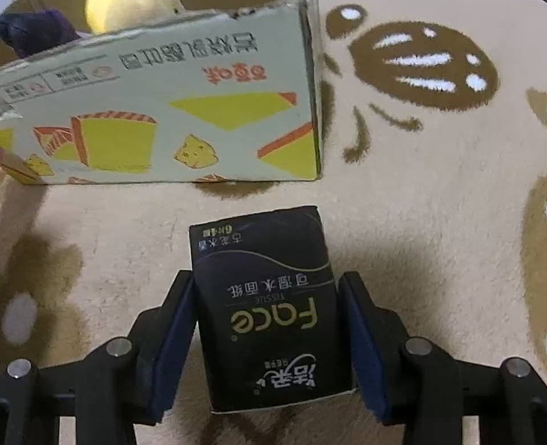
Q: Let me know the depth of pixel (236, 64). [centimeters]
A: 12 cm
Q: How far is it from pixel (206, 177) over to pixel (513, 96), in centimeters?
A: 22 cm
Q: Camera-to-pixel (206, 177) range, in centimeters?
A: 20 cm
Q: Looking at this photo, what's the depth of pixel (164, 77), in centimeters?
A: 13 cm
